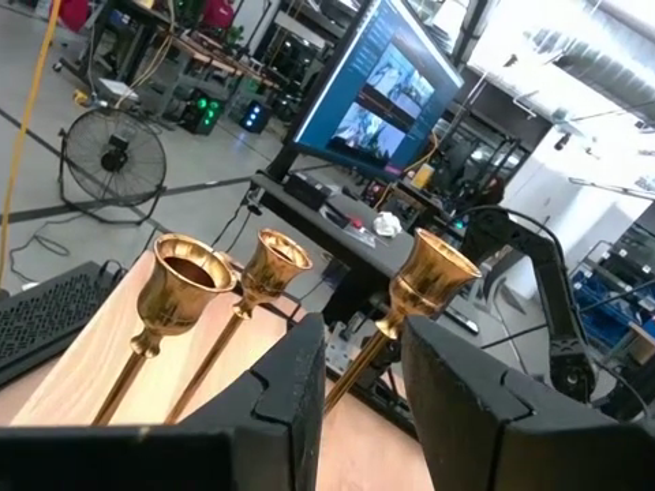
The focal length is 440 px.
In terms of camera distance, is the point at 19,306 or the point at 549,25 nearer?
the point at 19,306

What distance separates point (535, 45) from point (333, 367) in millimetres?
4424

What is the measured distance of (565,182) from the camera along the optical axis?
5256 millimetres

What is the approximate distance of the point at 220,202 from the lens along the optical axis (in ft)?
11.732

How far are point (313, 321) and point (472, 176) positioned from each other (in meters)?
5.384

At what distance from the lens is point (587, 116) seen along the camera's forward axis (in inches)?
196.45

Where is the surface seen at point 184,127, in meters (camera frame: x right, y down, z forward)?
(-1.548, -1.279, 4.767)

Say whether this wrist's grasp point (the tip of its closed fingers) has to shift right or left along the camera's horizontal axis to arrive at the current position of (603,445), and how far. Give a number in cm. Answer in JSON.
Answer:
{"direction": "right", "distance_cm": 1.7}

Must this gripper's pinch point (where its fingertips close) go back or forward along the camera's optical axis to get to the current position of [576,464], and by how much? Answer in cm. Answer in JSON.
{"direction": "back", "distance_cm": 6.6}

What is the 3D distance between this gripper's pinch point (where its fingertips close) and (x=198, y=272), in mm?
77

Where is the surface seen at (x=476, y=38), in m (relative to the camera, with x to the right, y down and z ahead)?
(1.607, -2.227, 4.791)

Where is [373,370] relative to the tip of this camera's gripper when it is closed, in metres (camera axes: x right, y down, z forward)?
(0.076, 0.211, 0.708)

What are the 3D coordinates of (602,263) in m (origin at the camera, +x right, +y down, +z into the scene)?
(3.217, 0.217, 5.204)

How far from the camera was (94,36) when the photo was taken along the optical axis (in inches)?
151.56

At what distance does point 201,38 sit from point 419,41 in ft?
13.267

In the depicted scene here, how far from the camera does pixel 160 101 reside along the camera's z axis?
13.932 feet

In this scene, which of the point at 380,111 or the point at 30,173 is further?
the point at 30,173

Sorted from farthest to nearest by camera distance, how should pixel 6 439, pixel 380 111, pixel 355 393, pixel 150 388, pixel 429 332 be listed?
pixel 380 111 → pixel 355 393 → pixel 150 388 → pixel 429 332 → pixel 6 439

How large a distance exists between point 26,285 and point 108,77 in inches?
118.92

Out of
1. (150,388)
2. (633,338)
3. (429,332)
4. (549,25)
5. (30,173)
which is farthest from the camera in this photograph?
(633,338)

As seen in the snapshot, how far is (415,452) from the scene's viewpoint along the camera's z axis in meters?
0.760

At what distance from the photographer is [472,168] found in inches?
203.83

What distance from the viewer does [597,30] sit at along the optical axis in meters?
3.922

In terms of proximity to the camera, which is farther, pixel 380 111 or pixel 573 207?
pixel 573 207

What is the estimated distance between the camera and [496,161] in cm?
531.5

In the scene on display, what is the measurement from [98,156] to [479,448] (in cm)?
268.2

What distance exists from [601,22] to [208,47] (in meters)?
3.701
